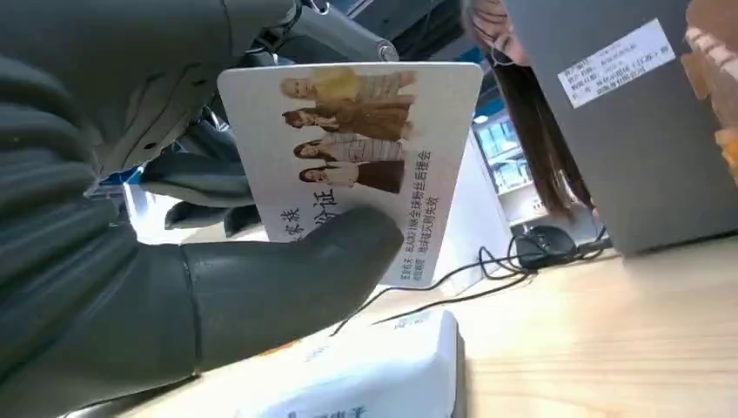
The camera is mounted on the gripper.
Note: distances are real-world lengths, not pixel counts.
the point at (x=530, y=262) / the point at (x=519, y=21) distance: 0.226 meters
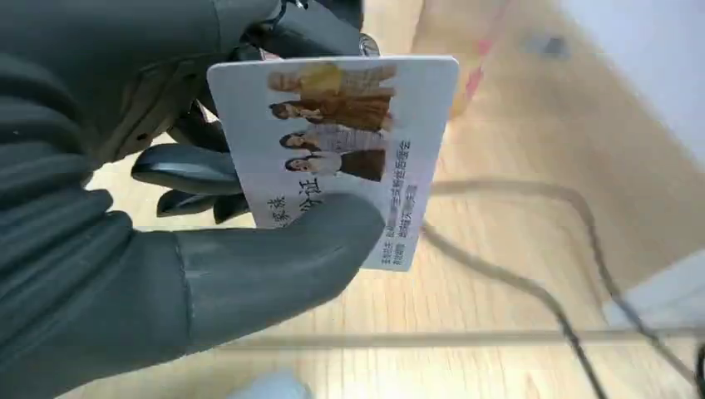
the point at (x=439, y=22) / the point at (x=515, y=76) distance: 0.159 meters
